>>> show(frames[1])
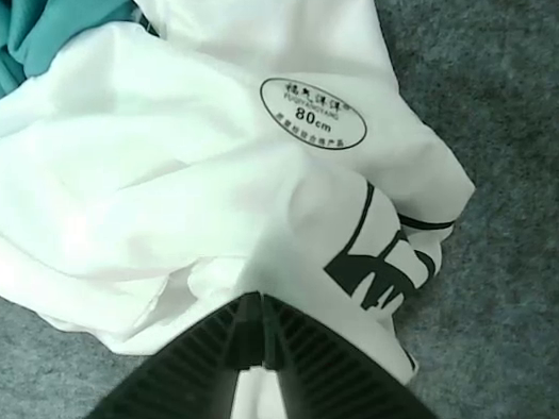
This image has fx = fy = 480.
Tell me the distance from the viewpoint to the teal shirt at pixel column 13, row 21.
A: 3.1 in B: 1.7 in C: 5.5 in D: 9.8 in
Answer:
C
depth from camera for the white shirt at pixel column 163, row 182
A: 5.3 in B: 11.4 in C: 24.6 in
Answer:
A
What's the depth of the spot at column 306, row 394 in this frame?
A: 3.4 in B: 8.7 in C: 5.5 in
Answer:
A
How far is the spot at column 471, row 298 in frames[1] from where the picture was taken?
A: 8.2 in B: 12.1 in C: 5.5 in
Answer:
A
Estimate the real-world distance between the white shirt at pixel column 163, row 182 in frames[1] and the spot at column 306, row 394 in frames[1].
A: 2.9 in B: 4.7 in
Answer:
A
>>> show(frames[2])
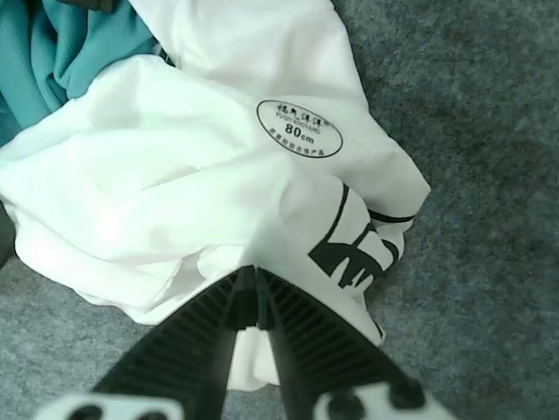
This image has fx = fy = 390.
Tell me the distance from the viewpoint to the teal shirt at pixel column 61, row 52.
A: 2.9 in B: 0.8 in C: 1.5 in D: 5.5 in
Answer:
D
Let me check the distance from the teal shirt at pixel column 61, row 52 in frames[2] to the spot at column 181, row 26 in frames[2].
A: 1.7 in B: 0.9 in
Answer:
A
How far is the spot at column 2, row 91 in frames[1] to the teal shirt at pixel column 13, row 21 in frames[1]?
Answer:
0.9 in
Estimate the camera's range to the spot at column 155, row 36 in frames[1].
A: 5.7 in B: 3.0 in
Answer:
A
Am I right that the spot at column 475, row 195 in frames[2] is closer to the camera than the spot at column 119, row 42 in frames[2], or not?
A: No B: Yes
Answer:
A
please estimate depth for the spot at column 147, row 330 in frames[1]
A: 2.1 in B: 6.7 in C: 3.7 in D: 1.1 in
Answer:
B
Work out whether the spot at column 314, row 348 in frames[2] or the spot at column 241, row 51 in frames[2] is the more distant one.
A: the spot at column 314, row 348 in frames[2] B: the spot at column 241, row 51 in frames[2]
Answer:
B
